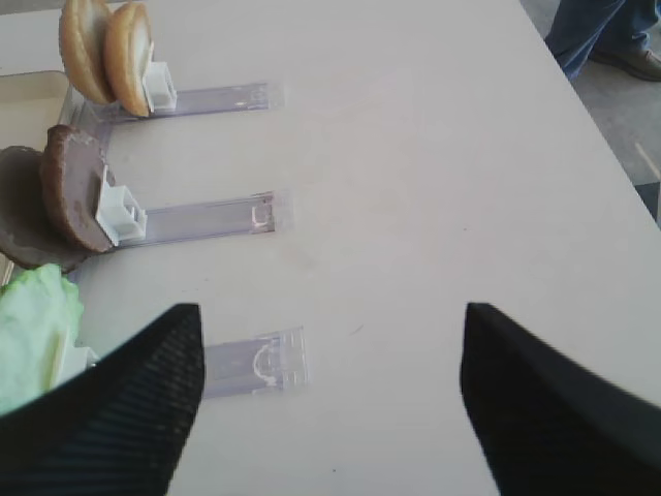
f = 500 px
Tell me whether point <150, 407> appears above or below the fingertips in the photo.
below
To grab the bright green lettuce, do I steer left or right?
left
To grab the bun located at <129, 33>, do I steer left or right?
left
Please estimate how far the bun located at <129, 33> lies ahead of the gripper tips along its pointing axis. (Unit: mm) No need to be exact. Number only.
345
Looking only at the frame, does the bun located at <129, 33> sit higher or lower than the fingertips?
higher
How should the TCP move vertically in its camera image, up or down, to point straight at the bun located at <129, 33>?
up
